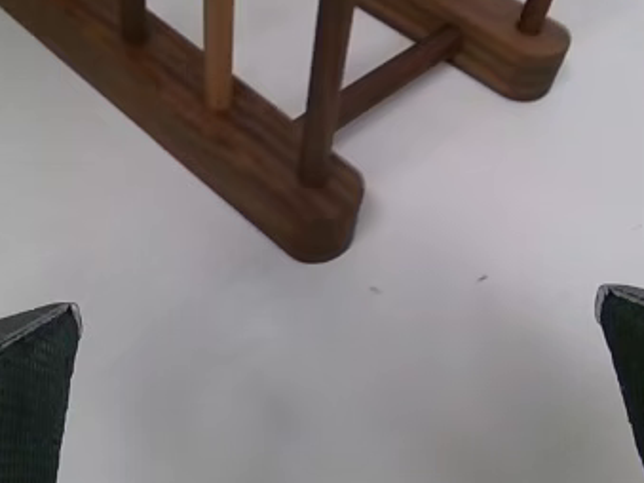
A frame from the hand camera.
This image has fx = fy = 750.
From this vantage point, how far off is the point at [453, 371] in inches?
Seen from the camera, the point at [453, 371] lies at a depth of 7.1 inches.
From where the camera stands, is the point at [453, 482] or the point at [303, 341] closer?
In the comparison between the point at [453, 482] and the point at [303, 341], the closer to the camera is the point at [453, 482].
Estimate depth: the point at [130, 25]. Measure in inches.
In this image, the depth of the point at [130, 25] is roughly 8.5 inches.
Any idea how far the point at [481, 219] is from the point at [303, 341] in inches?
A string stretched from the point at [481, 219] to the point at [303, 341] would measure 2.6 inches.
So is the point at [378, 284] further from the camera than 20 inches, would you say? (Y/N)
N
